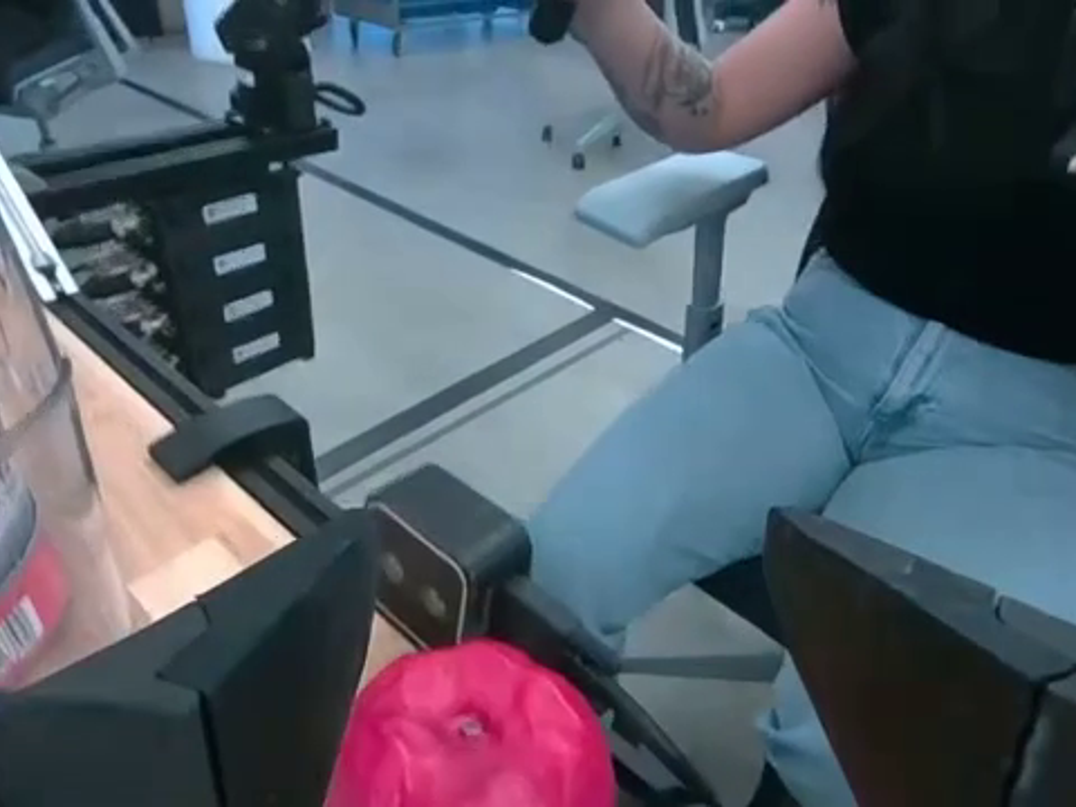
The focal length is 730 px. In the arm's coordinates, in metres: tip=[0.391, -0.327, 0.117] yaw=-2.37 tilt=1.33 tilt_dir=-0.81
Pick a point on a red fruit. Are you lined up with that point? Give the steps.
Red fruit: at (474, 729)
Where the gripper would land if lowered vertically: (557, 783)
Gap right in the image ≈ -0.017 m
Gap up in the image ≈ 0.012 m
Image right, in the arm's axes = (cos(yaw), sin(yaw)) = (cos(-2.37), sin(-2.37)) = (-0.717, -0.697)
Image up, in the arm's axes = (-sin(yaw), cos(yaw)) = (0.697, -0.717)
Move = gap right × image right + gap up × image up = -0.017 × (-0.717, -0.697) + 0.012 × (0.697, -0.717) = (0.021, 0.003) m
New position = tip + move = (0.391, -0.327) + (0.021, 0.003) = (0.412, -0.324) m
Distance to move = √(0.021² + 0.003²) = 0.021 m
Lined up (within 0.02 m)? 0.021 ≥ 0.02, so no
